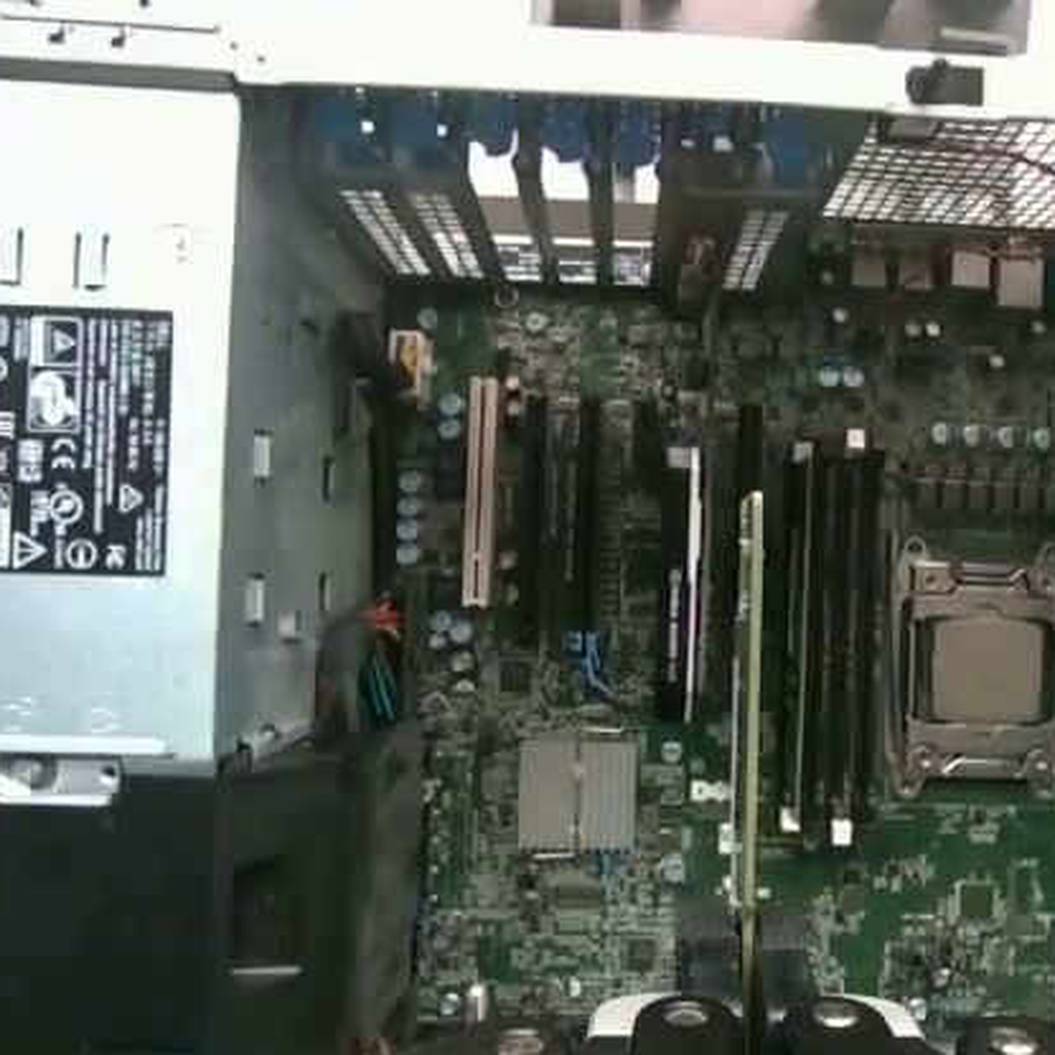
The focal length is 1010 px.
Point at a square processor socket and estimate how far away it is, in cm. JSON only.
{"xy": [977, 631], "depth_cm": 39.3}
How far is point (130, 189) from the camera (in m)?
0.241
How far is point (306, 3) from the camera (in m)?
0.405
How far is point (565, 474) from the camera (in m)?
0.391
